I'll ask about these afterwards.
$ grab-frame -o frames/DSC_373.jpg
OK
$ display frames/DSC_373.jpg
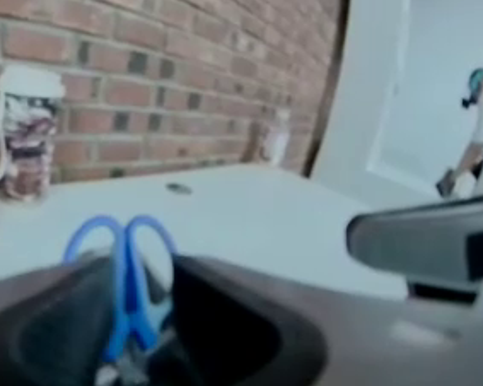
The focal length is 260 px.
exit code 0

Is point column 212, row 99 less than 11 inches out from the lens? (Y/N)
N
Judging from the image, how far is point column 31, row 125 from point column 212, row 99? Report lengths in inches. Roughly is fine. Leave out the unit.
18
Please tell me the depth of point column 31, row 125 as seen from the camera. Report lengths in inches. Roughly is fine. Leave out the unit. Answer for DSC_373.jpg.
9
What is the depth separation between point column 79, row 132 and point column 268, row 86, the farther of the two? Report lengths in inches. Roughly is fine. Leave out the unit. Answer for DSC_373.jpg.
18
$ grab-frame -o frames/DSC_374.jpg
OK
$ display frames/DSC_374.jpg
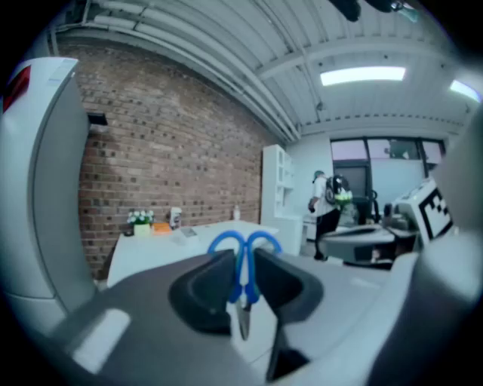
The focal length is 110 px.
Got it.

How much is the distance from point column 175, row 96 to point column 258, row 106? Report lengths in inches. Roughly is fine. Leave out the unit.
50
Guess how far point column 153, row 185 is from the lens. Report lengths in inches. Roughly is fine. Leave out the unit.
30
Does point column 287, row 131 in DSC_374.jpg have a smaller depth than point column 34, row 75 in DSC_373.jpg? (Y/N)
N
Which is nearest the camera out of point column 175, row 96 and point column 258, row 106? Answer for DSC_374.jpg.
point column 175, row 96
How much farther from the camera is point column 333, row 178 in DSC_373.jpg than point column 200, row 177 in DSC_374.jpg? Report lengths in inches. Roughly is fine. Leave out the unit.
10
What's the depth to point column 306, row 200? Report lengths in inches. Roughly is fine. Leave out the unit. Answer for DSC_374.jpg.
93
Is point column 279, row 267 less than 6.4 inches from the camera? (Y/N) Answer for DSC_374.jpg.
Y
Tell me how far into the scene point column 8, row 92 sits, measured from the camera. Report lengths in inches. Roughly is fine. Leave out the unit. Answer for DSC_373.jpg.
7
